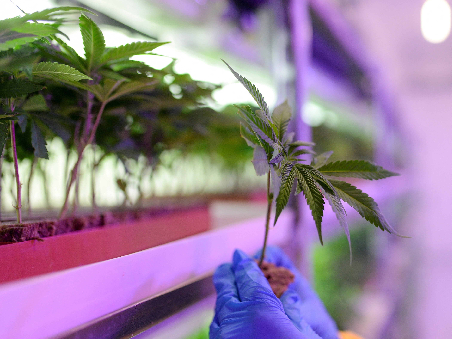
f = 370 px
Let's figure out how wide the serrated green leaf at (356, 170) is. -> 1.4 cm.
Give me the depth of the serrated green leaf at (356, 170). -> 30.8 cm.
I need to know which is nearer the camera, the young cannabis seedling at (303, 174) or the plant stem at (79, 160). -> The young cannabis seedling.
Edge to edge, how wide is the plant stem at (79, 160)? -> 0.4 cm.
